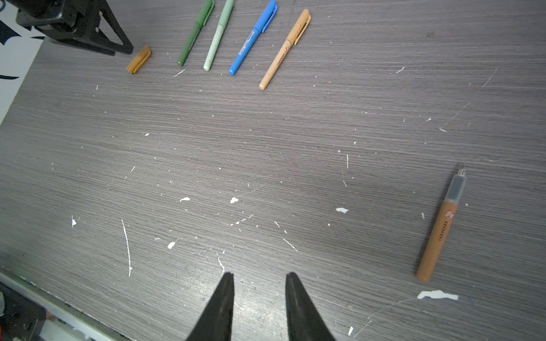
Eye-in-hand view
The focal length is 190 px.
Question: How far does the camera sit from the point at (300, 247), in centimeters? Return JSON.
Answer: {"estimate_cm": 22.7}

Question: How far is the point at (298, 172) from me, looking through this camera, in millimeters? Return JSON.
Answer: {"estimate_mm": 249}

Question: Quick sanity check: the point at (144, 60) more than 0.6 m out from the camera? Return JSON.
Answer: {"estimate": false}

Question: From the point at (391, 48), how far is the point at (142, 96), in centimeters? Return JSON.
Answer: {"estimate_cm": 40.3}

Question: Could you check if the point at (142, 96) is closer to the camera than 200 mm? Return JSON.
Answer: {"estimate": false}

